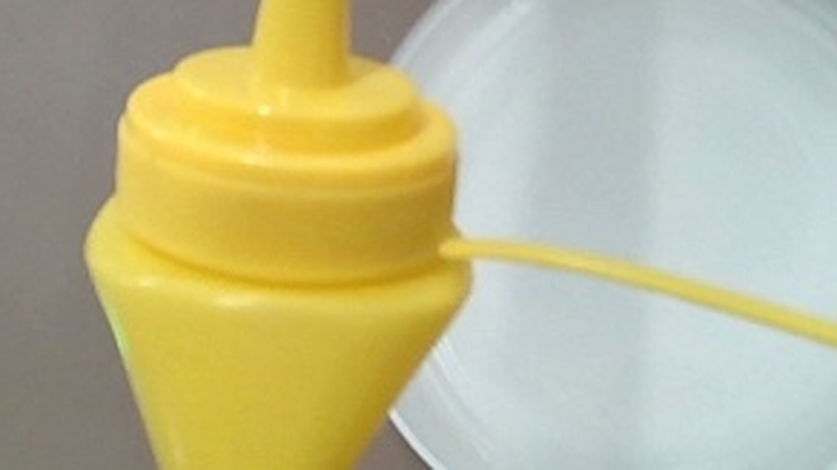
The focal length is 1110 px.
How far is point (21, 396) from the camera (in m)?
0.496
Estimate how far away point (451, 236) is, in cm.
12.7
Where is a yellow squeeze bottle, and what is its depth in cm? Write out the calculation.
Position in the image: (273, 282)
Edge pixels: (114, 334), (440, 255)
Apparent span = √((440 - 114)² + (334 - 255)²) = 335 px
Actual span ≈ 3.6 cm
Depth = focal length · actual span / apparent span = 1110 · 3.6 / 335 = 11.9 cm
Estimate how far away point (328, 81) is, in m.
0.125
